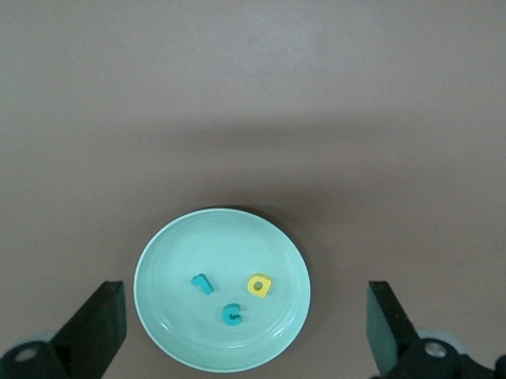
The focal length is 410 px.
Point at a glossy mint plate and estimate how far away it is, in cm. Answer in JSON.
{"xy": [221, 284], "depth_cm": 47.8}
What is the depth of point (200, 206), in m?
0.470
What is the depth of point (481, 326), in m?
0.490
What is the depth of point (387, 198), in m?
0.468
